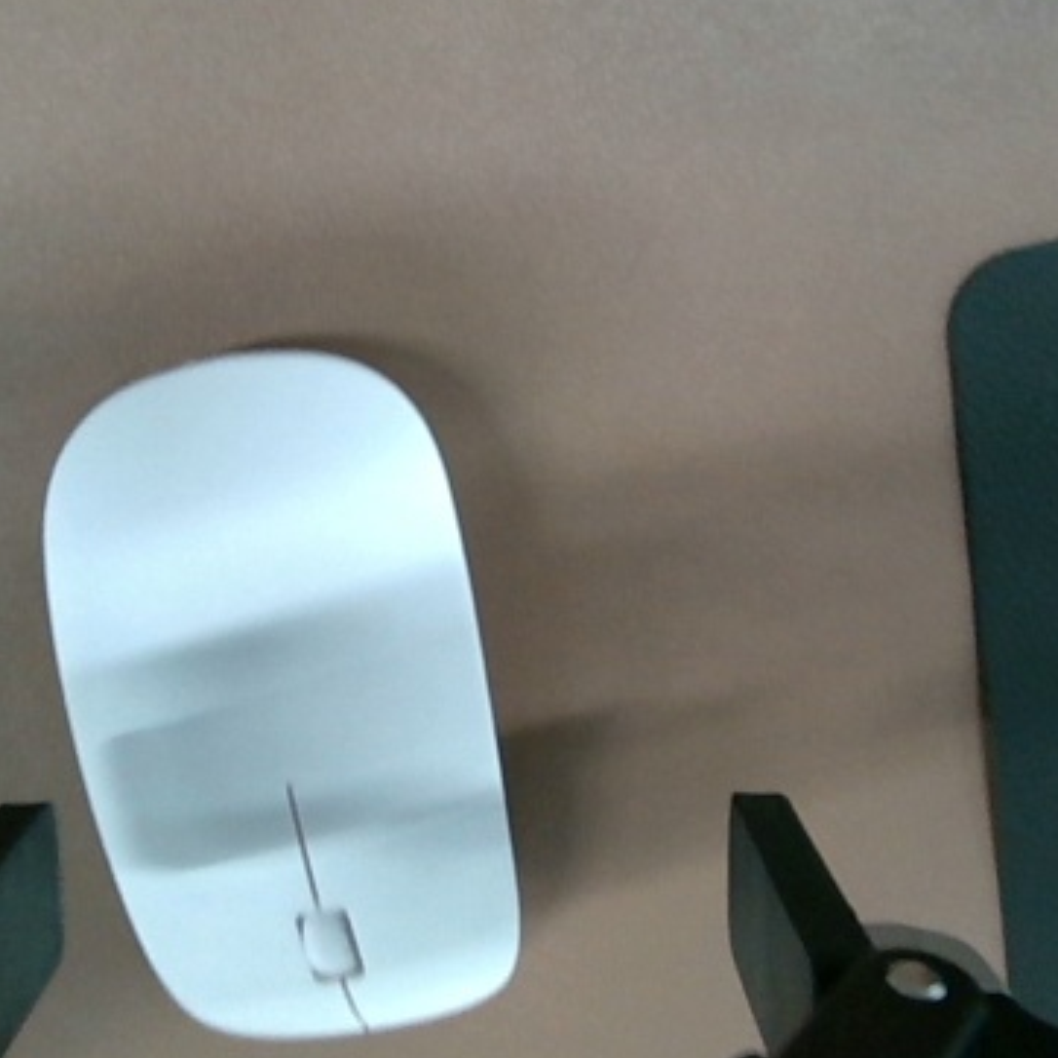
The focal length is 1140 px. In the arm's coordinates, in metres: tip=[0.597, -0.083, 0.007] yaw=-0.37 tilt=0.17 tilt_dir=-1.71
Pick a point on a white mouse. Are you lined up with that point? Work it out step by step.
White mouse: pixel (287, 688)
Going straight down, the gripper lands at: (399, 820)
Error right in the image: about -0.014 m
Error up in the image: about 0.023 m
Image right, in the arm's axes = (cos(yaw), sin(yaw)) = (cos(-0.37), sin(-0.37)) = (0.932, -0.362)
Image up, in the arm's axes = (-sin(yaw), cos(yaw)) = (0.362, 0.932)
Move = error right * image right + error up * image up = -0.014 * (0.932, -0.362) + 0.023 * (0.362, 0.932) = (-0.005, 0.027) m
Target = tip + move = (0.597, -0.083) + (-0.005, 0.027) = (0.592, -0.056) m
Distance to move = sqrt((-0.005)^2 + 0.027^2) = 0.027 m
Lined up (within 0.02 m)? 0.027 >= 0.02, so no
